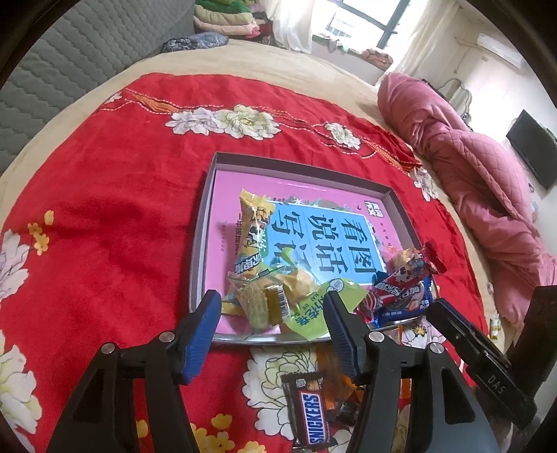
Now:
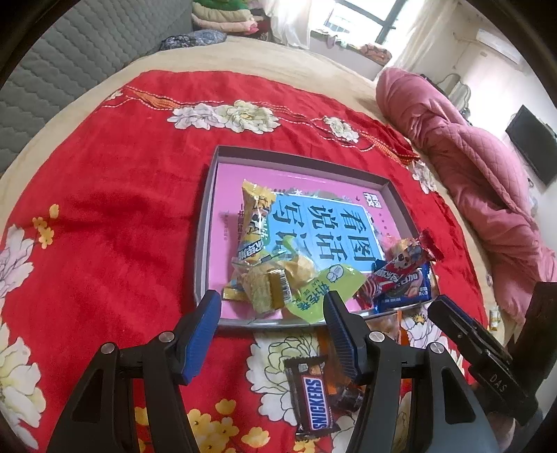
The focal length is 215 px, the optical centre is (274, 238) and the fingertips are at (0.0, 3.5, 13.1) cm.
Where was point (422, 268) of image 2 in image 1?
[423, 280]
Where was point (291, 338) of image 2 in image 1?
[289, 353]
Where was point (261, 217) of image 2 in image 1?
[259, 229]
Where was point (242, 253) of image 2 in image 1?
[239, 267]
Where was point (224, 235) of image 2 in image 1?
[221, 246]
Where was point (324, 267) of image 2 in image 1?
[324, 280]
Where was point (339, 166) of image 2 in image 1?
[340, 174]
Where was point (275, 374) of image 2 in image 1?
[272, 389]
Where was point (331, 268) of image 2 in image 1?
[331, 282]
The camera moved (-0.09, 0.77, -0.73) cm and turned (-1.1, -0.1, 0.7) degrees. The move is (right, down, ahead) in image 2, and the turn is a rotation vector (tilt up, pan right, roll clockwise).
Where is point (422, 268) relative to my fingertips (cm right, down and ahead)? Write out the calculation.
Same point in image 1: (423, 280)
Lens distortion: too large to triangulate
Estimated depth ≈ 20.9 cm
Right of the camera ≈ 17.5 cm
Down from the camera ≈ 3.5 cm
Offset = (right, down, depth) − fingertips = (17.5, 3.5, 20.9) − (0.0, 3.5, 13.1) = (17.5, 0.0, 7.8) cm
Between the fingers? no
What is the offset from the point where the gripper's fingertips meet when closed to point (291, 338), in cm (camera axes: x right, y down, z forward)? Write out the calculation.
Same point in image 1: (289, 353)
Lens distortion: too large to triangulate
Estimated depth ≈ 18.1 cm
Right of the camera ≈ 1.6 cm
Down from the camera ≈ 9.0 cm
Offset = (right, down, depth) − fingertips = (1.6, 9.0, 18.1) − (0.0, 3.5, 13.1) = (1.6, 5.5, 5.0) cm
Between the fingers? no
